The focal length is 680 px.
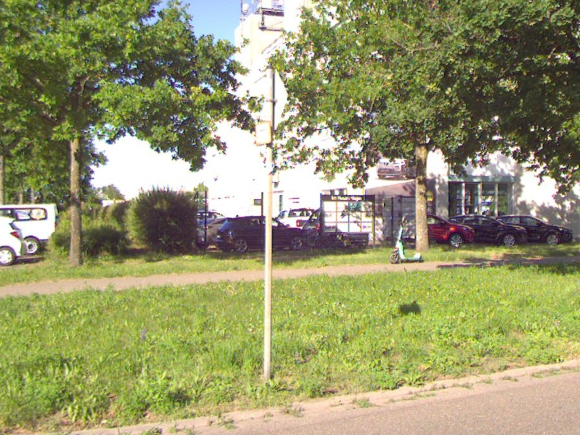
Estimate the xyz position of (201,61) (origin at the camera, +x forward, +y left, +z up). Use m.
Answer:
(15.66, 2.08, 3.49)

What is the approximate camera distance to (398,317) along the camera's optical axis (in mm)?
9259

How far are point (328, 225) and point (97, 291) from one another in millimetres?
15032

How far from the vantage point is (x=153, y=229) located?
21.6 metres

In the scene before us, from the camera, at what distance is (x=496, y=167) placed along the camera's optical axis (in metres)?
38.3

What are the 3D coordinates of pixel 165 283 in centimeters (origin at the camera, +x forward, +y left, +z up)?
(1200, 220, -112)

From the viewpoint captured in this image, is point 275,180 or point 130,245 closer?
point 130,245

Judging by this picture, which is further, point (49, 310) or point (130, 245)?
point (130, 245)

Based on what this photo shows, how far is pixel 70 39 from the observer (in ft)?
48.9

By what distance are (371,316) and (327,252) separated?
12.4 meters

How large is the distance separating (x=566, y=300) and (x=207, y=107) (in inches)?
351

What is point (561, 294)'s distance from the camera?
11.2 metres

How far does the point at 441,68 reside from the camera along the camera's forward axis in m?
12.5

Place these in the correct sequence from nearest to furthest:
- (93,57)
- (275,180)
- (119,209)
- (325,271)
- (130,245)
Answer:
(325,271) < (93,57) < (130,245) < (119,209) < (275,180)

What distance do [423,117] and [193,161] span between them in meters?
7.62

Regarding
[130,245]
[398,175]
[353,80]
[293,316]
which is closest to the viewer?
[293,316]

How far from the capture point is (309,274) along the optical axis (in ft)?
46.2

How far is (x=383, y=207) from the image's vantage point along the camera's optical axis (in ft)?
103

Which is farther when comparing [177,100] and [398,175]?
[398,175]

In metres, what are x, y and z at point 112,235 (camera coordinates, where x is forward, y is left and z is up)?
(21.36, 5.59, -0.54)

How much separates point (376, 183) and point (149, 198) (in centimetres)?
1700

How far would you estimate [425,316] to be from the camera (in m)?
8.70

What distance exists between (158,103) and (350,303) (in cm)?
629
